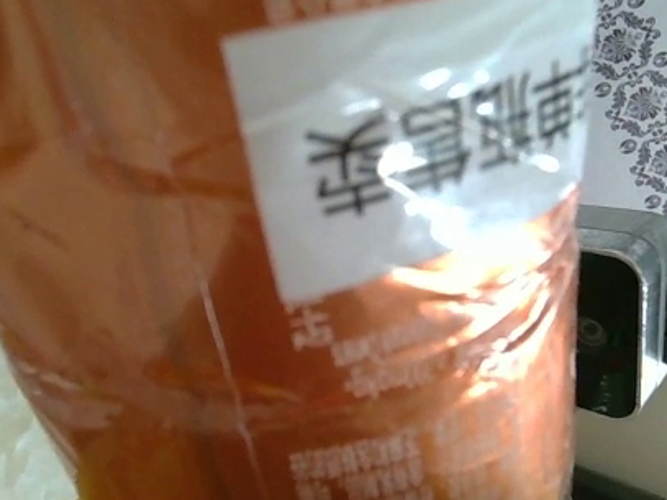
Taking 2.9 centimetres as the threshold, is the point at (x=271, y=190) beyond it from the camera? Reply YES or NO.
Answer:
YES
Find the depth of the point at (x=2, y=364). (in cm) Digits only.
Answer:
42.3
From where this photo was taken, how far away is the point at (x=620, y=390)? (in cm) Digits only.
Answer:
14.2
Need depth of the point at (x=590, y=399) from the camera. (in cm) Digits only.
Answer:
14.9
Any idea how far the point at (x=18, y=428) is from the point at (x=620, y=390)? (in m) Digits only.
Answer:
0.389
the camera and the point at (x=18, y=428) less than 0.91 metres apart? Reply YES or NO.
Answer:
YES
